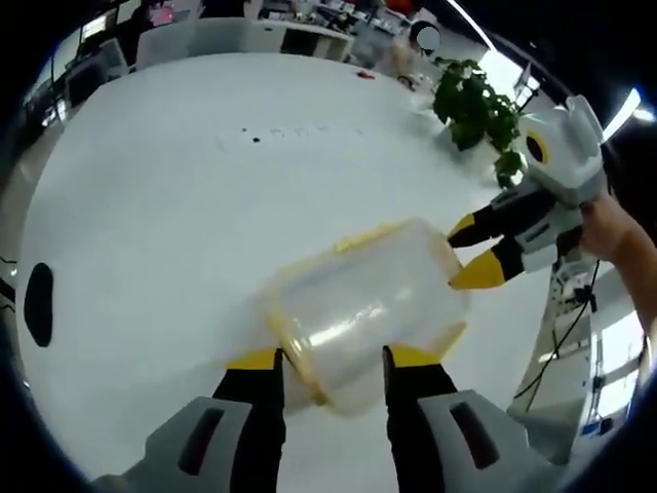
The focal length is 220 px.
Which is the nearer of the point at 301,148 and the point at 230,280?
the point at 230,280

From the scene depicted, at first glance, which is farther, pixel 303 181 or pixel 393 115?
pixel 393 115

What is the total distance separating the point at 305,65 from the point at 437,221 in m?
0.687

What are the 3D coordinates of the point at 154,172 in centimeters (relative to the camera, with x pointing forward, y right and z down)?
(20.5, -24.1, -10.3)

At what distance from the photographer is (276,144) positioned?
29.7cm

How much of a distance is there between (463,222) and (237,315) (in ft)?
0.773

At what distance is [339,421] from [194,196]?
285mm

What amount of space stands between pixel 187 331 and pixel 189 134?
0.291 meters

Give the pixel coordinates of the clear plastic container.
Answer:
(359,298)

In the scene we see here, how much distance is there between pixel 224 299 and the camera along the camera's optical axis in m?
0.179

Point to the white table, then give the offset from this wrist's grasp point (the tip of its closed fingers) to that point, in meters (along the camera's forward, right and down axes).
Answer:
[155, 205], offset (0.064, -0.207, -0.100)

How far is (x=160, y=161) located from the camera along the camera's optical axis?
0.215m

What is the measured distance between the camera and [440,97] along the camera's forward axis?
0.417m

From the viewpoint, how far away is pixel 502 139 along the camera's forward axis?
0.411 m

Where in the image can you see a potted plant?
(472, 103)

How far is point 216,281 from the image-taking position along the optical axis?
0.183m

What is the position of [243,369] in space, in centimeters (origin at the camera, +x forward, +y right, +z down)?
(8.2, -4.1, 5.5)

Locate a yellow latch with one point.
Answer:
(363, 236)

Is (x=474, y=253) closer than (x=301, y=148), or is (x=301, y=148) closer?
(x=301, y=148)

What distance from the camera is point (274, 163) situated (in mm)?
276

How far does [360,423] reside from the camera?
6.37 inches
